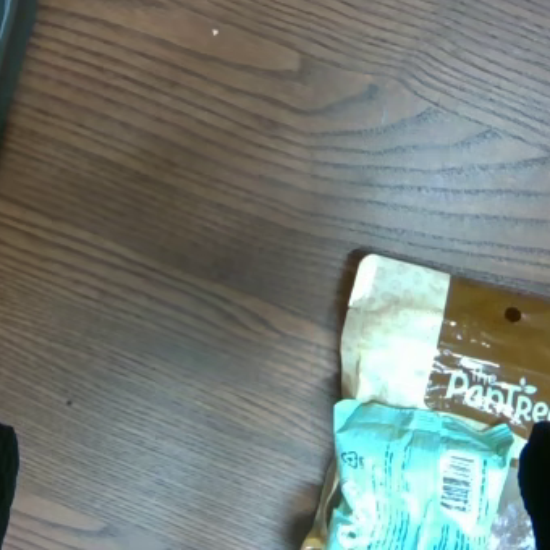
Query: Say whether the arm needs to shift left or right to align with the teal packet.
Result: right
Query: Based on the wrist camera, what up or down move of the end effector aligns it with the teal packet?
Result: down by 4.5 inches
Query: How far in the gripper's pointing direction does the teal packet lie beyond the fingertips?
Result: 4.0 inches
